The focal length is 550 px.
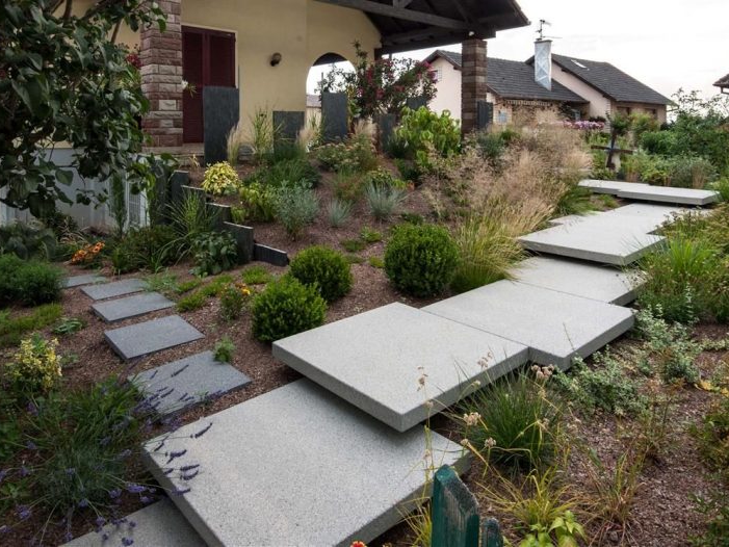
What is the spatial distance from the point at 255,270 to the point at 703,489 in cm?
325

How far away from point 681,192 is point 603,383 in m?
5.53

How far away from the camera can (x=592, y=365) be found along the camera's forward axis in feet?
10.1

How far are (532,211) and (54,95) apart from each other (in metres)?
4.14

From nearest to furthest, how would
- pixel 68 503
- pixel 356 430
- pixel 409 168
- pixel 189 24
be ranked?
pixel 68 503
pixel 356 430
pixel 409 168
pixel 189 24

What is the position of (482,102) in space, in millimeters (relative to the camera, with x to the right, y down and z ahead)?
(2047, -2980, 9530)

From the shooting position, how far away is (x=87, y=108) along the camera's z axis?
2143 millimetres

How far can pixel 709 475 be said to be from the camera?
2051mm

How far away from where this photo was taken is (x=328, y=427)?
2.43m

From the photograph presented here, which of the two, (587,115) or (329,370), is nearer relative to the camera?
(329,370)

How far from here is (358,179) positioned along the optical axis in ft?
18.5

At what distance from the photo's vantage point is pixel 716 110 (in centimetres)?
1011

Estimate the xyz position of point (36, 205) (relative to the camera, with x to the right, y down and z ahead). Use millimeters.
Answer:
(-1136, -236, 1891)

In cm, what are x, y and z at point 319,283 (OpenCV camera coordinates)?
(-31, 7, 373)

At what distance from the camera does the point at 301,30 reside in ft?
33.5

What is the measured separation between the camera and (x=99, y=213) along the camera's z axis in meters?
7.86

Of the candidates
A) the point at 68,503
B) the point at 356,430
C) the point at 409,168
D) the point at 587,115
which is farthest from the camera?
the point at 587,115

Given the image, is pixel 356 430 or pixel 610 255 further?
pixel 610 255

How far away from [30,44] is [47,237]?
703 millimetres

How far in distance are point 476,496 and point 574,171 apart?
5.53 meters

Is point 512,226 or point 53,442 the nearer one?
point 53,442

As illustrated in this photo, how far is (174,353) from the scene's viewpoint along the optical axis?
10.6ft

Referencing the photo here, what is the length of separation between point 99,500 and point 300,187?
3.75 m
